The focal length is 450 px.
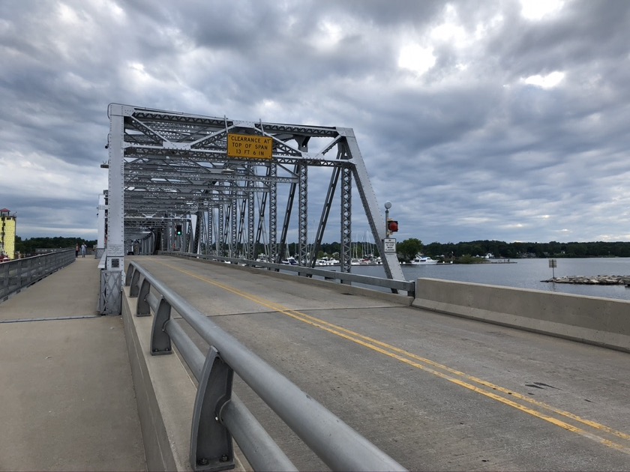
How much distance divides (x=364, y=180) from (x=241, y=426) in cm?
1622

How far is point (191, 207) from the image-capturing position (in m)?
48.4

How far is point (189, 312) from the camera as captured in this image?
4.02 meters

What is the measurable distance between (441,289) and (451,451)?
7.83 metres

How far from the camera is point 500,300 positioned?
31.0 ft

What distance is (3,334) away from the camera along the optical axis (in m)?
9.81

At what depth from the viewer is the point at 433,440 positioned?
151 inches

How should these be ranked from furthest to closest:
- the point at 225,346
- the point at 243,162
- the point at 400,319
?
the point at 243,162 → the point at 400,319 → the point at 225,346

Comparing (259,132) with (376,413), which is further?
(259,132)

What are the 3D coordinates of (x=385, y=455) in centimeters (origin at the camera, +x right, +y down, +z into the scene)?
(23, 73, 148)

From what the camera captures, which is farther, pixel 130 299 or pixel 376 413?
pixel 130 299

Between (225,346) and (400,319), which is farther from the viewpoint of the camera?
(400,319)

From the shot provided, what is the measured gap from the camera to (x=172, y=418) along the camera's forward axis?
11.9ft

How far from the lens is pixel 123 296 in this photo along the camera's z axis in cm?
1171

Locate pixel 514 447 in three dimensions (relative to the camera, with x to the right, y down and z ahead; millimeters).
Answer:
(1653, 1753, 3701)

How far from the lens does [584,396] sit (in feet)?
16.1

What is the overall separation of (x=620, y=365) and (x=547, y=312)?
86.2 inches

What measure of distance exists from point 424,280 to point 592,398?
7.02m

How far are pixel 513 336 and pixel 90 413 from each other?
272 inches

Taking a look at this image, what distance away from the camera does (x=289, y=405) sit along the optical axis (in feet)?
6.27

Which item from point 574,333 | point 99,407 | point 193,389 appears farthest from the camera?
point 574,333

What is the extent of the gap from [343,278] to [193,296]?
5.15 m

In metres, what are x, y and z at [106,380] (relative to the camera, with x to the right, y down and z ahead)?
(-3.33, 2.32, 7.17)
